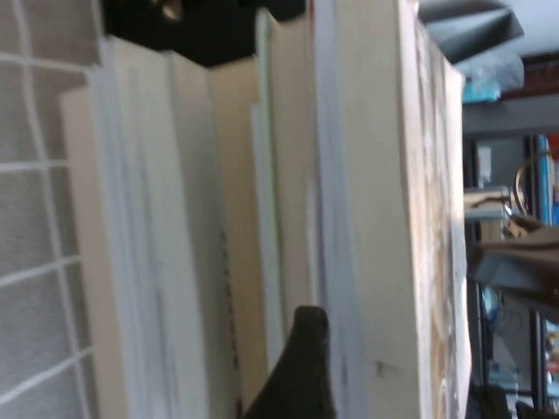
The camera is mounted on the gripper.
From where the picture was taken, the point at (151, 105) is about 0.191 m away.
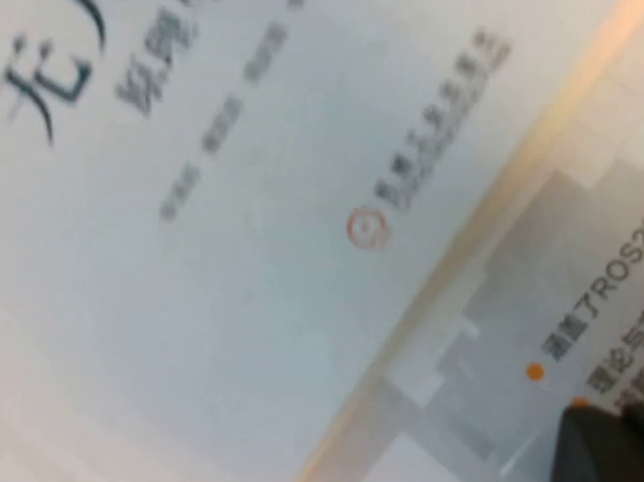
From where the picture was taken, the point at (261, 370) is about 0.174 m away.
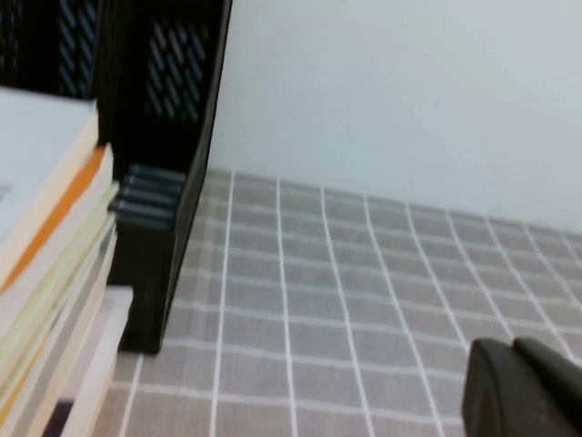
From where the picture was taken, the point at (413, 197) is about 0.611 m away.
